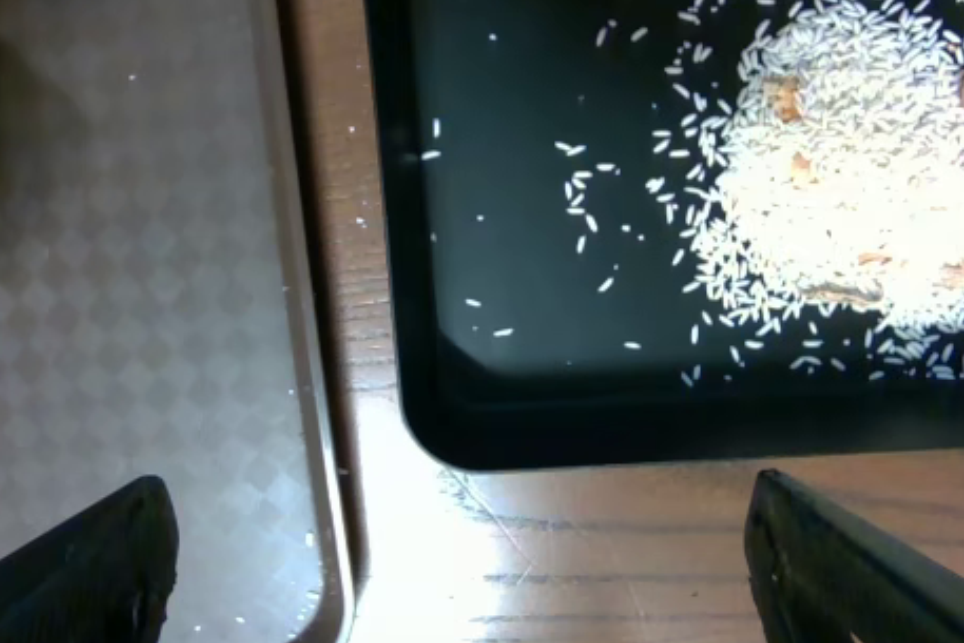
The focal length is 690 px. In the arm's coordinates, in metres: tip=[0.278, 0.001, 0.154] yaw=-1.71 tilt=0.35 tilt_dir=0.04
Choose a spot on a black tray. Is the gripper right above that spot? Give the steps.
Black tray: pixel (541, 399)
Where the gripper would land: (477, 340)
Offset right in the picture ≈ 0.023 m
Offset up in the picture ≈ -0.023 m
Picture right, in the arm's axes = (cos(yaw), sin(yaw)) = (cos(-1.71), sin(-1.71)) = (-0.139, -0.990)
Picture up, in the arm's axes = (-sin(yaw), cos(yaw)) = (0.990, -0.139)
Move = offset right × picture right + offset up × picture up = 0.023 × (-0.139, -0.990) + (-0.023) × (0.990, -0.139) = (-0.026, -0.020) m
Goal = tip + move = (0.278, 0.001) + (-0.026, -0.020) = (0.252, -0.019) m
Length of the move = √((-0.026)² + (-0.020)²) = 0.033 m
Lined up (within 0.02 m)? 0.033 ≥ 0.02, so no
